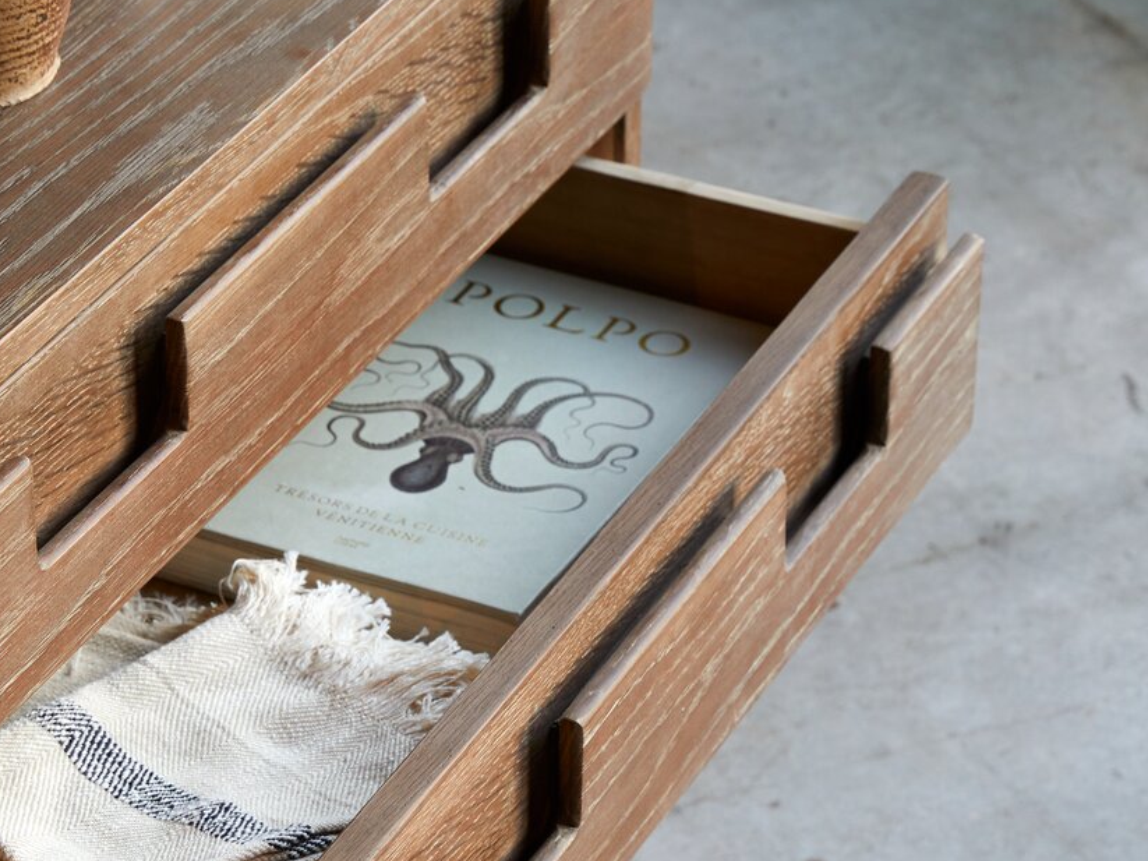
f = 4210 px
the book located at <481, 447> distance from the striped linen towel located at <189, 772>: 0.3m
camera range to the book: 1.7m
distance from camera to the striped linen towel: 1.5m
